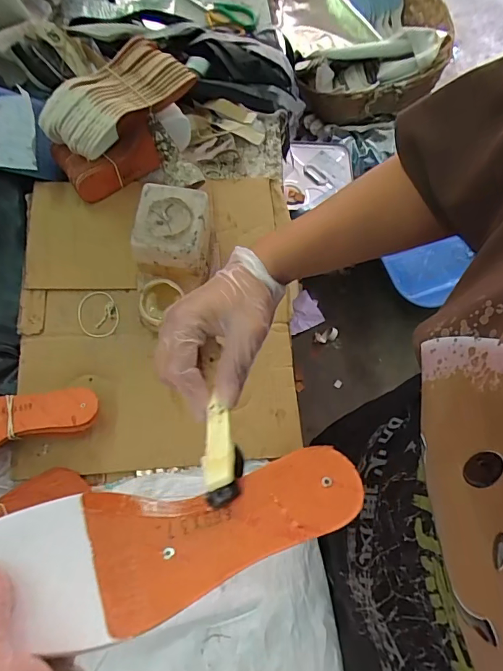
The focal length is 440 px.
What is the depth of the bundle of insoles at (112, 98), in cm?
73.8
